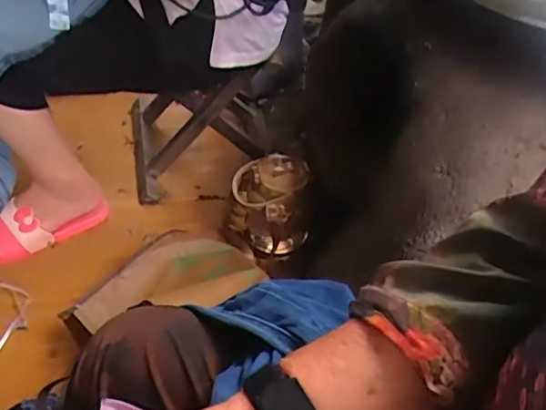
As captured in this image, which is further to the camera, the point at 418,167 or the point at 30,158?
the point at 30,158

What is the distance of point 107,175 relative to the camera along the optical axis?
3.696 feet

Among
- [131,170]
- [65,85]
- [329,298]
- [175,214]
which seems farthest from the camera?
[131,170]

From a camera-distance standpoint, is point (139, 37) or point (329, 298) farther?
point (139, 37)

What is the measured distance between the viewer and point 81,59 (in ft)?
2.64

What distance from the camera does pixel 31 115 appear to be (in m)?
0.89

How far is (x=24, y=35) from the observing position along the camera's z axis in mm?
756

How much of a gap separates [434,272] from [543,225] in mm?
60

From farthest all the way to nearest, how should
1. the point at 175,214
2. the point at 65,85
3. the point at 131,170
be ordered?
the point at 131,170 > the point at 175,214 > the point at 65,85

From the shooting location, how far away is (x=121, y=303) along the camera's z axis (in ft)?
2.59

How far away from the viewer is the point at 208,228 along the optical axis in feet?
3.42

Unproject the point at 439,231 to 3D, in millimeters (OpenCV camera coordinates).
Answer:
(192, 31, 642)

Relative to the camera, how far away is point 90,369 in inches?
16.44

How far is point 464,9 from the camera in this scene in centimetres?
57.6

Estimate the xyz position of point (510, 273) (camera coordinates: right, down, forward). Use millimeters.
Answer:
(123, 36, 289)

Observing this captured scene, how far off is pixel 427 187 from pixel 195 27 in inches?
15.78

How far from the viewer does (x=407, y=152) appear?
659mm

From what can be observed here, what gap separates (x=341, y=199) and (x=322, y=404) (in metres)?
0.71

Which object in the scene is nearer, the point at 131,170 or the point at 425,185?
the point at 425,185

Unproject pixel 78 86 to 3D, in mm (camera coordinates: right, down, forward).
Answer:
(-294, -180, 845)

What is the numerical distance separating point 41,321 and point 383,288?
0.71 metres

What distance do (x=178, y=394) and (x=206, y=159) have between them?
84.9cm

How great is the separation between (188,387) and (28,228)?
0.66 m
